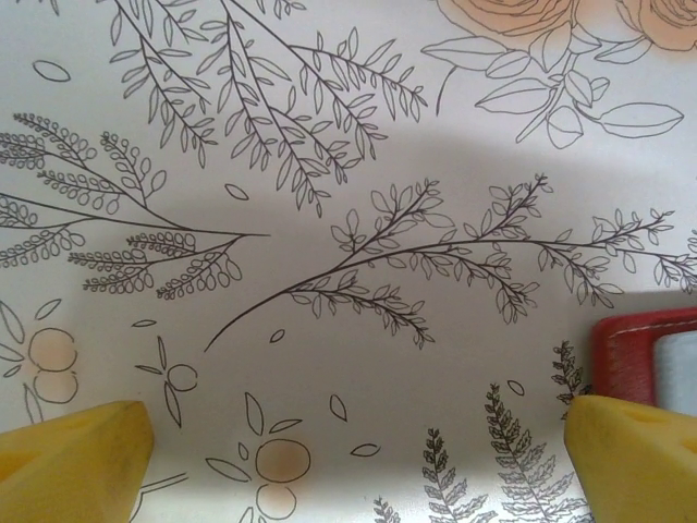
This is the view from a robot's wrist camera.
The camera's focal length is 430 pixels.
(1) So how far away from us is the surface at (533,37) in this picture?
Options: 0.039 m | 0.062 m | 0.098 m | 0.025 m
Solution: 0.098 m
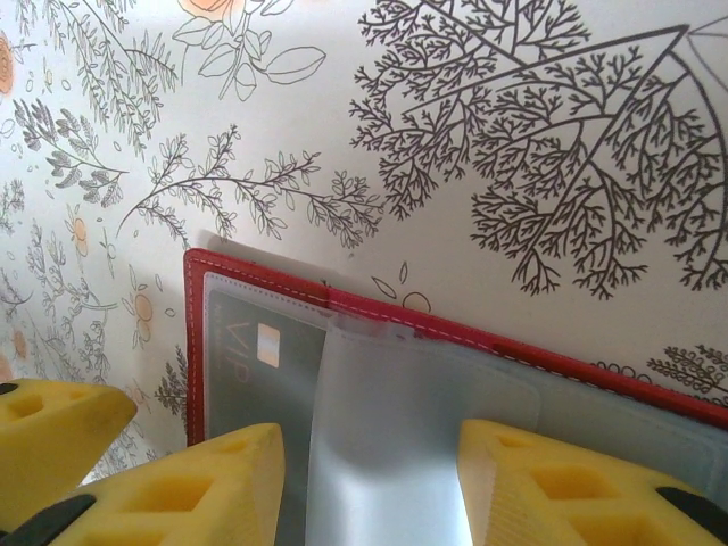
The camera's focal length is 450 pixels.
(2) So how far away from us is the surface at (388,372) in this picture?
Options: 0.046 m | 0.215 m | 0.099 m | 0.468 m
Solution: 0.099 m
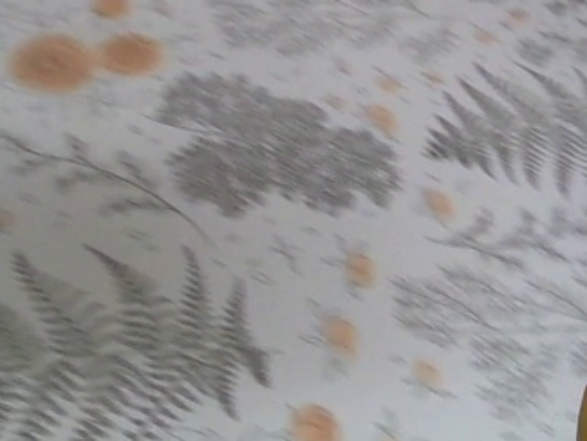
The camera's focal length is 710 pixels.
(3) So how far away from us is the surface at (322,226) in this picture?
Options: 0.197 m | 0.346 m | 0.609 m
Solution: 0.346 m
